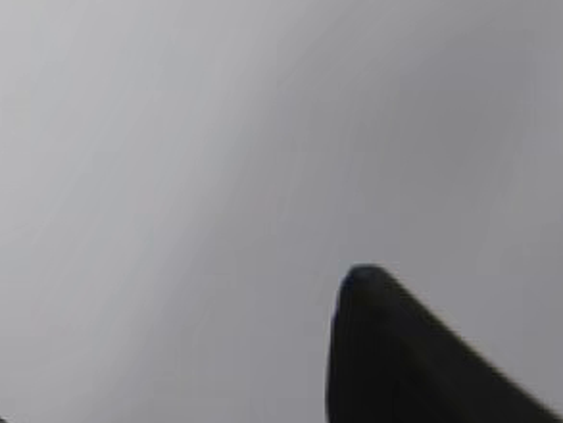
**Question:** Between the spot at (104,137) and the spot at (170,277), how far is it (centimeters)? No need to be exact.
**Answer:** They're about 6 cm apart.

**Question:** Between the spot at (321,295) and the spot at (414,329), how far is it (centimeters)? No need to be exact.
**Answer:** They're about 25 cm apart.

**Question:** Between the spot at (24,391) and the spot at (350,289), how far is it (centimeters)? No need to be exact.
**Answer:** They're about 26 cm apart.

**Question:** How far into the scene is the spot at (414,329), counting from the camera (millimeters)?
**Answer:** The depth is 104 mm.

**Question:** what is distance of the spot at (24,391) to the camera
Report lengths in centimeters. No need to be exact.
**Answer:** 34 cm, roughly.

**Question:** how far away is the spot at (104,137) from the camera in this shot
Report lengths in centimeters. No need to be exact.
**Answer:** Around 33 cm.

